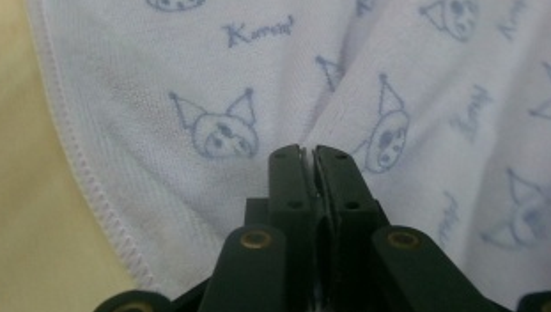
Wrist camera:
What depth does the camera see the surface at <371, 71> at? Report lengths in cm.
It's roughly 13.3 centimetres from the lens.

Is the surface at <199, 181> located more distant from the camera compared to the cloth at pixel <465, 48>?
no

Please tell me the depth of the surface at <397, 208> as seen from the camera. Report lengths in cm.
I'd say 11.1 centimetres.

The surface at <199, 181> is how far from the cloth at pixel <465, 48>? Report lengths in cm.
Roughly 12.9 centimetres in a straight line.

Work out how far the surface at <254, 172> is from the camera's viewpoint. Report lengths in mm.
It's roughly 104 millimetres from the lens.

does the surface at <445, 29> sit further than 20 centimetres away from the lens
no

